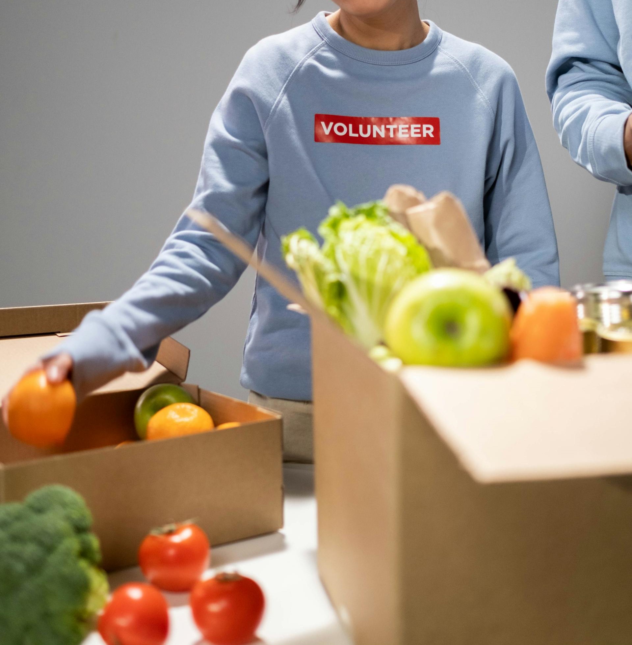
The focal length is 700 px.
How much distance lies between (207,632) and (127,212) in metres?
2.47

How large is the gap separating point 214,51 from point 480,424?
2773mm

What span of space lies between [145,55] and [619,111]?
2122 millimetres

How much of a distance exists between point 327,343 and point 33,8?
8.68ft

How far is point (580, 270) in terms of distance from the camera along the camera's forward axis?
3.37 m

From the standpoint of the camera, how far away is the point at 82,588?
0.62 m

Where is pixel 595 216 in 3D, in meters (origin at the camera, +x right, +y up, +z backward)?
(1.35, 0.51, -3.36)

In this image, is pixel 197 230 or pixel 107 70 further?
pixel 107 70

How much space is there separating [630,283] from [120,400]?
0.73 metres

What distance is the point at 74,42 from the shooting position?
9.06 feet

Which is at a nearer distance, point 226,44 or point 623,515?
point 623,515

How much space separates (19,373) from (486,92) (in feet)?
3.18

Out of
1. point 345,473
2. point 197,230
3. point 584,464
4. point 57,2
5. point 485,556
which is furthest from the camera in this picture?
point 57,2

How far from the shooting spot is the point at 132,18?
280cm

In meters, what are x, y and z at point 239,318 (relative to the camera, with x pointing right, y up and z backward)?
(-0.34, 0.02, -3.04)

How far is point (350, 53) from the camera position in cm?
127

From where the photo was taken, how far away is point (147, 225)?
115 inches

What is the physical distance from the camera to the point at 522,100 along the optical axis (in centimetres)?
129

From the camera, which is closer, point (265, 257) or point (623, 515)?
point (623, 515)

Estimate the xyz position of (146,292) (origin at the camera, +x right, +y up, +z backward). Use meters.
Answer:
(-0.22, 0.04, -0.89)

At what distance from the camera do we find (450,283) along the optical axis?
0.51 metres

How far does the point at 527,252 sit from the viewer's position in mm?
1231

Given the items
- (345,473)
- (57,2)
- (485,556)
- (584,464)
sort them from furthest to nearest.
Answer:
(57,2), (345,473), (485,556), (584,464)
